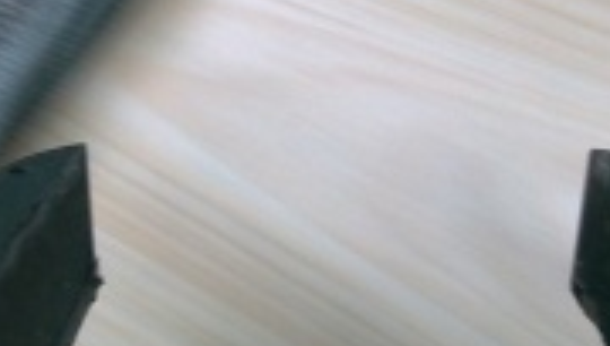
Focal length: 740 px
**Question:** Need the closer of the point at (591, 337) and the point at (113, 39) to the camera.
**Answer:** The point at (591, 337).

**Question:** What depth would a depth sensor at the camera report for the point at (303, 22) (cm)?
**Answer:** 16.4 centimetres.

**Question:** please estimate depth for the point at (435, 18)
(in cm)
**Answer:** 16.4 centimetres.

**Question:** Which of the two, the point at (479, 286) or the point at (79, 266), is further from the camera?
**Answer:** The point at (479, 286).

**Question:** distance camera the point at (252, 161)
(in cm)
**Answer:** 15.1 centimetres.

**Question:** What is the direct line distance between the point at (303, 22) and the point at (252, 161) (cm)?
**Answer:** 3.6 centimetres.

